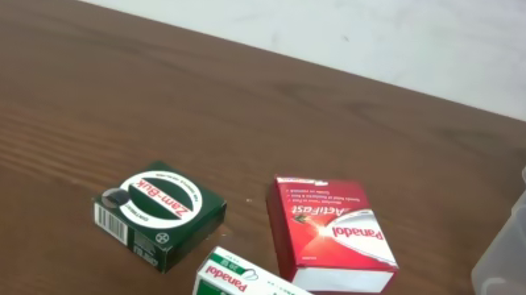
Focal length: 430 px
Q: Does the green square box seen at <158, 212> have a width larger than 0.03 m?
A: Yes
Q: In this wrist-camera shot, is the green square box seen at <158, 212> to the right or the left of the red box seen at <331, 246>?
A: Left
Q: Suppose the fingers open to 0.14 m. Is the red box seen at <331, 246> too wide to slip between them?
A: No
